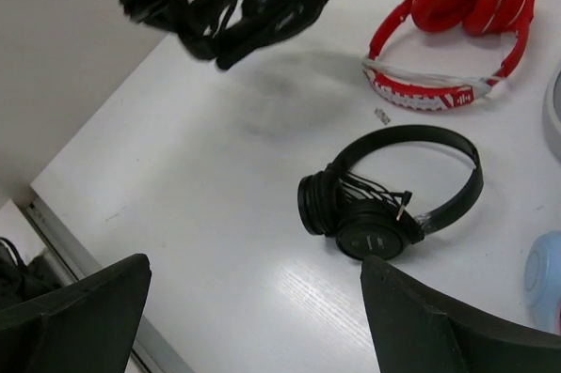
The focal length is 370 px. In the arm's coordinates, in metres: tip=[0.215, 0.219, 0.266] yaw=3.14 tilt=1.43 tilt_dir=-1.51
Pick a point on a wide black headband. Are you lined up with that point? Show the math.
Wide black headband: at (453, 209)
Going straight down, the gripper lands at: (367, 364)
Offset right in the image ≈ 0.102 m
Offset up in the image ≈ 0.117 m
Image right, in the arm's axes = (cos(yaw), sin(yaw)) = (cos(3.14), sin(3.14)) = (-1.000, 0.002)
Image up, in the arm's axes = (-sin(yaw), cos(yaw)) = (-0.002, -1.000)
Move = offset right · image right + offset up · image up = 0.102 · (-1.000, 0.002) + 0.117 · (-0.002, -1.000) = (-0.102, -0.117) m
Target = tip + move = (0.215, 0.219) + (-0.102, -0.117) = (0.113, 0.102) m
Length of the move = √((-0.102)² + (-0.117)²) = 0.155 m
Lined up (within 0.02 m)? 0.155 ≥ 0.02, so no
